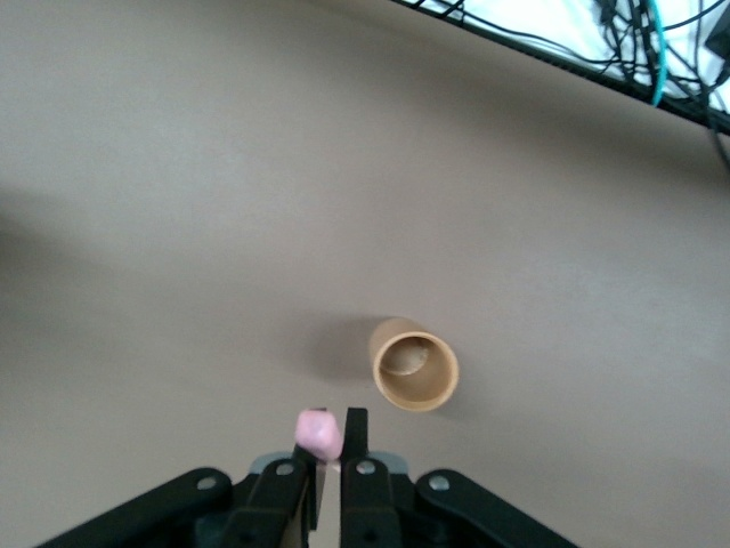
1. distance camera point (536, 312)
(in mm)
566 millimetres.
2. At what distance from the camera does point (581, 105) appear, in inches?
22.1 inches.
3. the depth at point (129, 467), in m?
0.546 metres.
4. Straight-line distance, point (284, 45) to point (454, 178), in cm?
26.8 centimetres.
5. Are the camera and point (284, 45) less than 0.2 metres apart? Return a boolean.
False
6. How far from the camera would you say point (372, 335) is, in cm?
54.6 centimetres.
